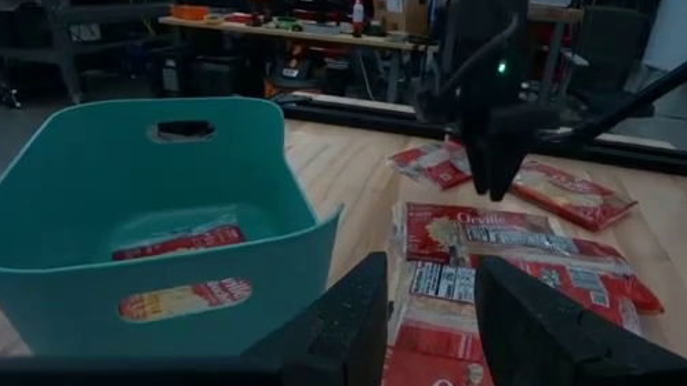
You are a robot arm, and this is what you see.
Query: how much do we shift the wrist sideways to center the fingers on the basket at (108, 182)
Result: Left: 27.5 cm.
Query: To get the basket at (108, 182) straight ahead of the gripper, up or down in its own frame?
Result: Down.
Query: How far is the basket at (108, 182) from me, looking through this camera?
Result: About 40.5 cm.
